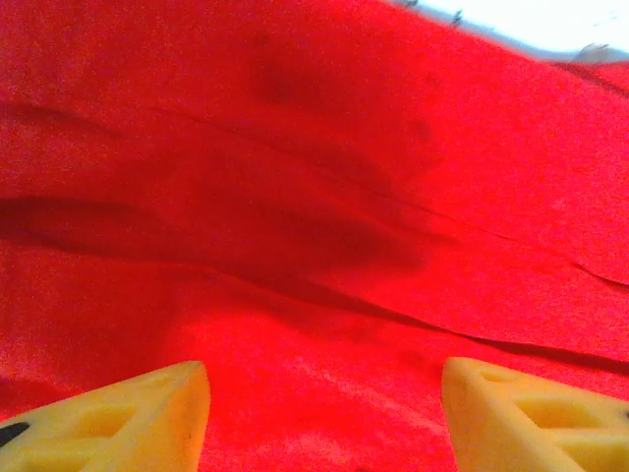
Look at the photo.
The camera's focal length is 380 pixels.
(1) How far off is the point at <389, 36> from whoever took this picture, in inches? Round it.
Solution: Around 5 inches.
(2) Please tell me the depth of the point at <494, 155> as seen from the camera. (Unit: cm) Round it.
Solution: Around 14 centimeters.
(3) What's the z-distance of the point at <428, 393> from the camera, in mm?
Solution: Around 146 millimeters.
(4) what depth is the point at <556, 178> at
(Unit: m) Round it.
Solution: Around 0.15 meters.
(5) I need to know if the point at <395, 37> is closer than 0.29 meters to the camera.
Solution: Yes.
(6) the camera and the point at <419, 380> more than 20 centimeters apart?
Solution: No.
